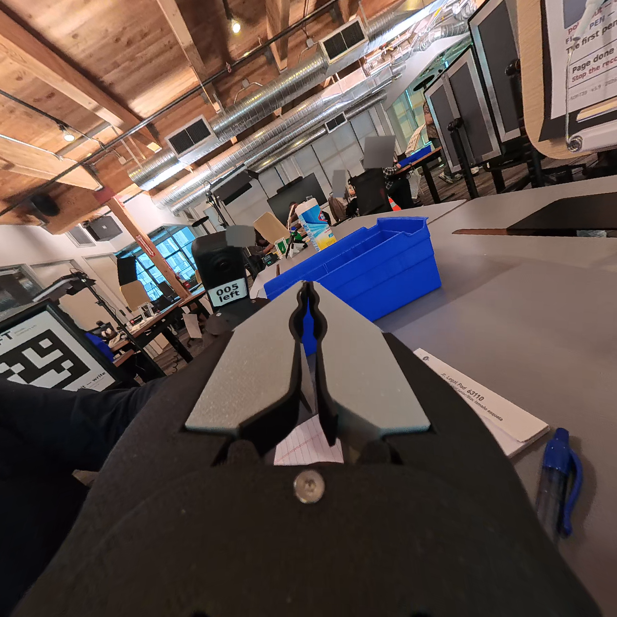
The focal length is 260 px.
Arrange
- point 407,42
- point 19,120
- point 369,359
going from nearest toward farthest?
point 369,359 < point 19,120 < point 407,42

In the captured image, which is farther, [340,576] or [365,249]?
[365,249]

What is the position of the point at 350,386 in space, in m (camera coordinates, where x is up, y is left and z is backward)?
(-0.023, -0.012, -0.075)

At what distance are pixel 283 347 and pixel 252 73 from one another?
5.557m

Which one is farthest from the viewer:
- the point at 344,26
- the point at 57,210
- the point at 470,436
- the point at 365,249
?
the point at 57,210

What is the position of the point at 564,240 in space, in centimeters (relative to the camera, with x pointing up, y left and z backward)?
(8.4, -31.4, -31.8)

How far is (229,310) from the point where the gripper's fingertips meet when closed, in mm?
160

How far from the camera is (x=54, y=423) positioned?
35.9 centimetres

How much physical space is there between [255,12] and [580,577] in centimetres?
514.7

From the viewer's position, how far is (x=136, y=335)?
82.26 inches

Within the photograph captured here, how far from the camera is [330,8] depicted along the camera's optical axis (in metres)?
3.670

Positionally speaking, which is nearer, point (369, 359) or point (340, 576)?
point (340, 576)

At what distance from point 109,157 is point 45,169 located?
96.4cm

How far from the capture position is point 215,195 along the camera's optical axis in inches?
64.72

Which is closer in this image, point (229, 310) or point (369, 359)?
point (369, 359)

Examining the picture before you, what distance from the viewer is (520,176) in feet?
9.818

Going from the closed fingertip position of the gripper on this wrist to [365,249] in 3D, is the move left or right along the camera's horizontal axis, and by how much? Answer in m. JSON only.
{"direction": "right", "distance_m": 0.119}

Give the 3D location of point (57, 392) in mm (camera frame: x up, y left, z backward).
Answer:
(-126, 377, -388)

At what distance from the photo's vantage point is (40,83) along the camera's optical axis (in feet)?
8.795

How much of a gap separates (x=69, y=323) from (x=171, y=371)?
3121mm

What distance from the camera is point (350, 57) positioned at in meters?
4.007

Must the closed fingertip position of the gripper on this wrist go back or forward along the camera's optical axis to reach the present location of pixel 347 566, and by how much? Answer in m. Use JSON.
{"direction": "back", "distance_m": 0.112}

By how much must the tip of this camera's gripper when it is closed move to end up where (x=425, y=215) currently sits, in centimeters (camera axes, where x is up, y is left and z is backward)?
(26.5, -35.4, -62.8)

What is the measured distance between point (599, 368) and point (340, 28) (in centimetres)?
536.5

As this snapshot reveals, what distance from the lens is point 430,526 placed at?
1.76 inches

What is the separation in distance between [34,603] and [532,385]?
253mm

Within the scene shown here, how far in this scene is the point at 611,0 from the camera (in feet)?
0.581
